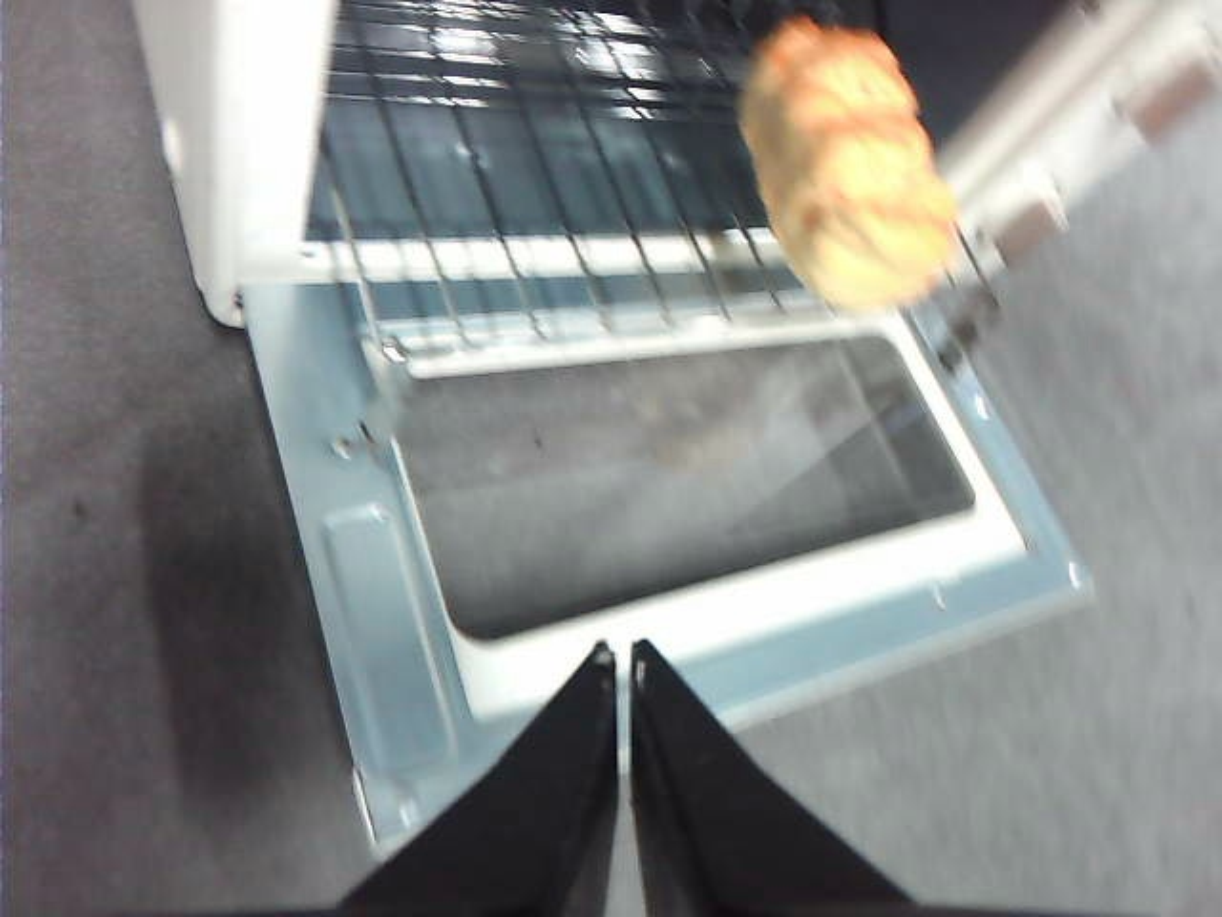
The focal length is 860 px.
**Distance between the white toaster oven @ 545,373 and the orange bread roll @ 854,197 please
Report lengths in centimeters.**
13.3 cm

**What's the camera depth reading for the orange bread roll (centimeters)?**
27.4 cm

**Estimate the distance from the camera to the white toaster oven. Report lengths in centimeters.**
34.2 cm

